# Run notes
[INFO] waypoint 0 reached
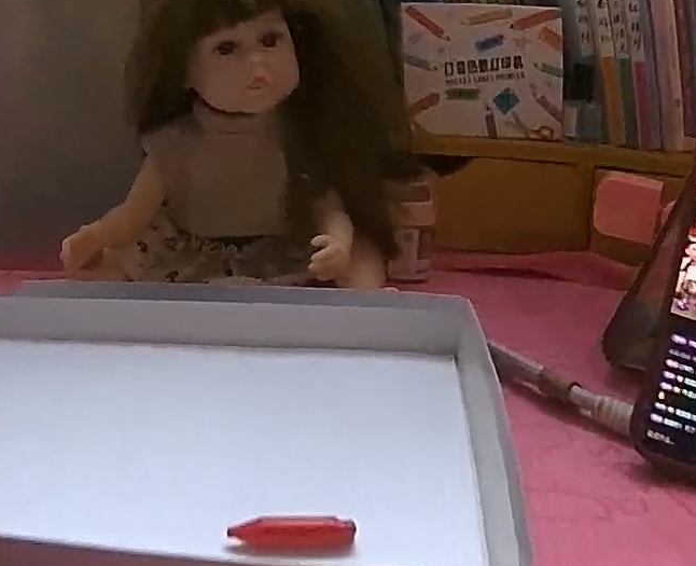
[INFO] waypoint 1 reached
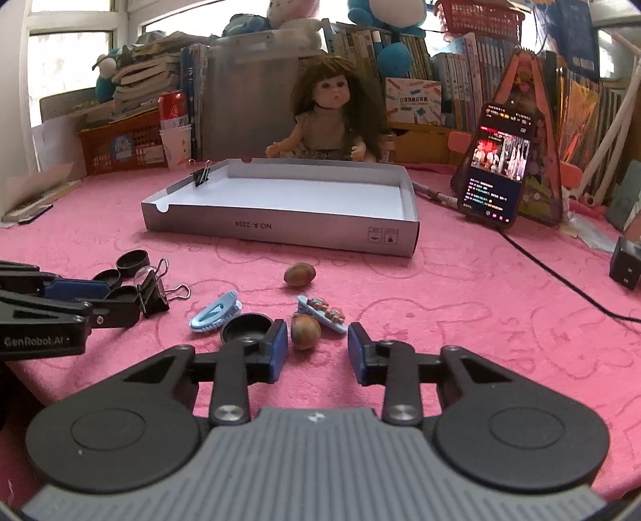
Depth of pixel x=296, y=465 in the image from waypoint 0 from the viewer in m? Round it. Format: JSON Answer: {"answer_m": 0.32}
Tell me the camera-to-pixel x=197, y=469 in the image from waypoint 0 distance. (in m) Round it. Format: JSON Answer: {"answer_m": 0.32}
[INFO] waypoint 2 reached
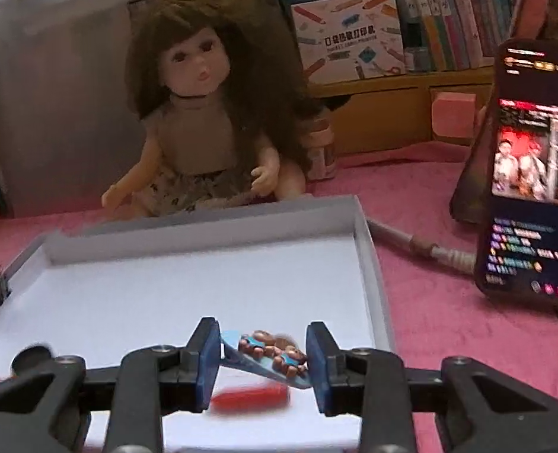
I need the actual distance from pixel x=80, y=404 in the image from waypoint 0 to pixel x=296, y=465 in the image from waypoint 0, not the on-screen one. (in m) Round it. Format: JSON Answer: {"answer_m": 0.12}
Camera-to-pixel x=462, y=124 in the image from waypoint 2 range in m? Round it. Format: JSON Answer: {"answer_m": 0.34}
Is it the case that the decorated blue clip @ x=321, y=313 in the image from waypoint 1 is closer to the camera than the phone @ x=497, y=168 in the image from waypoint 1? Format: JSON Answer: {"answer": true}
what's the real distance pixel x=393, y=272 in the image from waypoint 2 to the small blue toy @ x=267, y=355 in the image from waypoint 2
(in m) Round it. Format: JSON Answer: {"answer_m": 0.18}
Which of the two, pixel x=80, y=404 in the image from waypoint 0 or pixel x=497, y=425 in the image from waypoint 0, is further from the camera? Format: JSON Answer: {"answer": "pixel x=80, y=404 in the image from waypoint 0"}
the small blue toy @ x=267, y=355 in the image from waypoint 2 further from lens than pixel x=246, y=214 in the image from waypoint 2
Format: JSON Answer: {"answer": false}
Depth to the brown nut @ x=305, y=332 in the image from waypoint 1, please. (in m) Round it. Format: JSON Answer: {"answer_m": 0.16}
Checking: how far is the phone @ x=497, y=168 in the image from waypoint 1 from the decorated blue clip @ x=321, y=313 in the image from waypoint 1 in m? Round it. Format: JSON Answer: {"answer_m": 0.30}
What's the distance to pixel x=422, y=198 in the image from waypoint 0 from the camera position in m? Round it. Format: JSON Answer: {"answer_m": 0.52}
